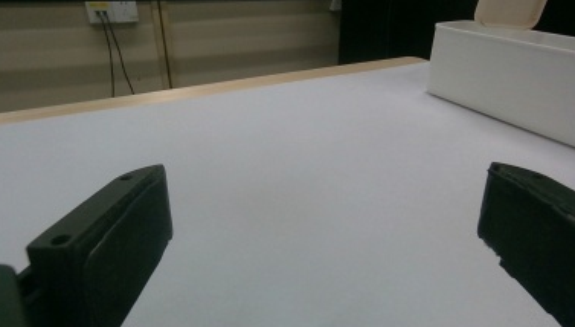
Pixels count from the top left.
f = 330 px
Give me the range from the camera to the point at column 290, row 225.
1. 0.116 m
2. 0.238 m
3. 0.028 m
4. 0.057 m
2. 0.238 m
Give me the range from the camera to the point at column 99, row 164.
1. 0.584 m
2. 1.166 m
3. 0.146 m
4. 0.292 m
4. 0.292 m
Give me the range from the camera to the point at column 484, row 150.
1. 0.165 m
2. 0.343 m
2. 0.343 m
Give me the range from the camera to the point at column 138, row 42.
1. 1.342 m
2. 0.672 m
1. 1.342 m
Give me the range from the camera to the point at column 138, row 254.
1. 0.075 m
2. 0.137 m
1. 0.075 m
